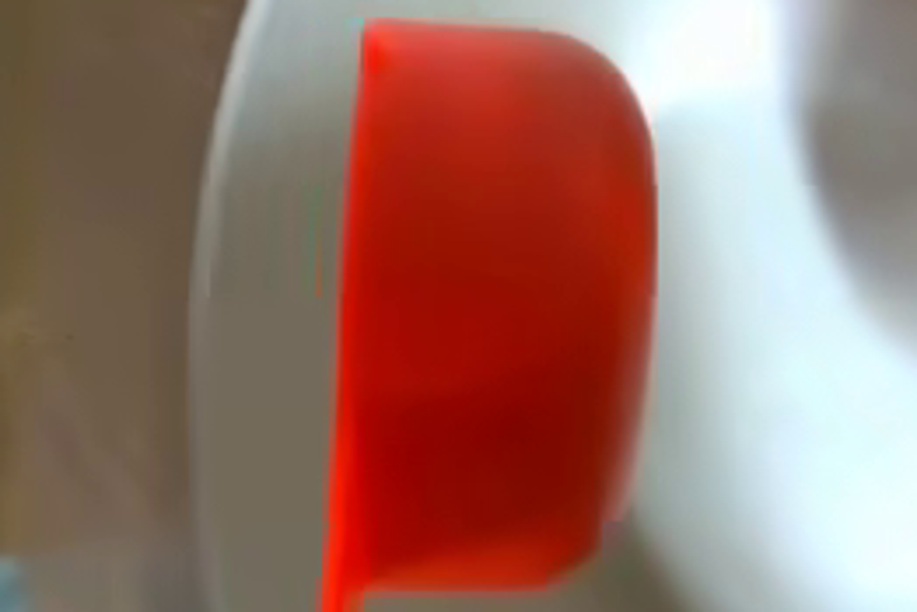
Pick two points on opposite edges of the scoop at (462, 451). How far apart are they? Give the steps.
Actual size ≈ 2.8 cm
Edges: (332, 443), (629, 463)
Size in the image = √((629 − 332)² + (463 − 443)²) = 298 px
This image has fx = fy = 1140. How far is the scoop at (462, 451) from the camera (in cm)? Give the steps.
Distance = focal length × actual size ÷ size in the image = 1140 × 2.8 ÷ 298 = 10.7 cm
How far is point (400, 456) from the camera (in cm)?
9.8
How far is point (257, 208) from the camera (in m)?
0.204
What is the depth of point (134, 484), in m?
0.626
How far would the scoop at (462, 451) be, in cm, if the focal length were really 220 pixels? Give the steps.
Distance = focal length × actual size ÷ size in the image = 220 × 2.8 ÷ 298 = 2.1 cm
